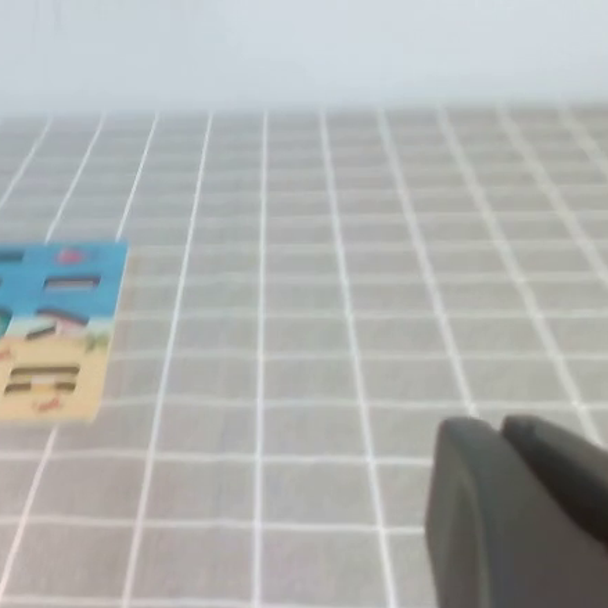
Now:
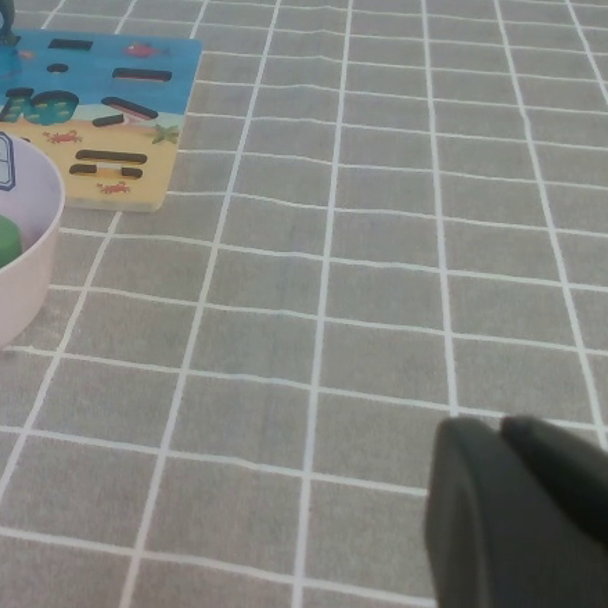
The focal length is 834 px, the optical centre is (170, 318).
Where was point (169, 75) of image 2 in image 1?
[98, 278]
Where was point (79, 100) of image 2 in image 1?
[13, 313]
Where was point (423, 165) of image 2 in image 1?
[342, 348]
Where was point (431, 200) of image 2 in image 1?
[353, 384]
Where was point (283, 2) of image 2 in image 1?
[202, 190]
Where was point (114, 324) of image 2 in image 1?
[53, 556]
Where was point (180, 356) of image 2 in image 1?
[121, 585]
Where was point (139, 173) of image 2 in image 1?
[72, 386]
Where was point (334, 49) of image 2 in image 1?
[251, 234]
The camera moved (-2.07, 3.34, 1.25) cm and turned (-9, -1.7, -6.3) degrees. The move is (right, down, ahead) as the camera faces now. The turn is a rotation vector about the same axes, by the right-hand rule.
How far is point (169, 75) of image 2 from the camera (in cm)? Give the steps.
In image 1: (98, 278)
Lens distortion: small
Without the rotation = (98, 278) rotated by (9, 1.7, 6.3) degrees = (134, 139)
Parallax in y = 139 - 75 = 64 px
Pixels from centre = 139 - 318 = -179 px
Depth = (focal length * move down - pixels from centre * move ahead) / parallax = (834 * 3.34 - (-179) * 1.25) / 64 = (2785.56 - (-223.75)) / 64 = 3009.31 / 64 = 47.0 cm
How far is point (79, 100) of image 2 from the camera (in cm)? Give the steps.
In image 1: (13, 313)
Lens distortion: small
Without the rotation = (13, 313) rotated by (9, 1.7, 6.3) degrees = (45, 165)
Parallax in y = 165 - 100 = 65 px
Pixels from centre = 165 - 318 = -153 px
Depth = (focal length * move down - pixels from centre * move ahead) / parallax = (834 * 3.34 - (-153) * 1.25) / 65 = (2785.56 - (-191.25)) / 65 = 2976.81 / 65 = 45.8 cm
